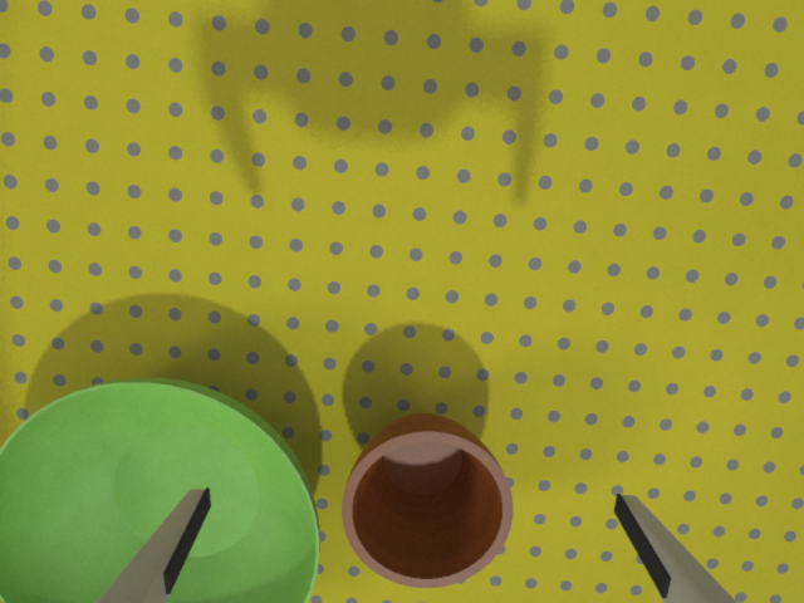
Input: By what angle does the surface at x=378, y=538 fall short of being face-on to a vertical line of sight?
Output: Approx. 81 degrees
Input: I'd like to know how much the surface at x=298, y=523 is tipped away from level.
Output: Approx. 45 degrees
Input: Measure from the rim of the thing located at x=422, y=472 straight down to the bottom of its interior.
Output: Approx. 4.2cm
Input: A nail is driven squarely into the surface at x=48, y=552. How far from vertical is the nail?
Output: Approx. 51 degrees
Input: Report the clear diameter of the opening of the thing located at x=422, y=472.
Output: Approx. 5.6cm
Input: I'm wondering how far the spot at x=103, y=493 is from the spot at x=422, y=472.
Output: Approx. 14.3cm
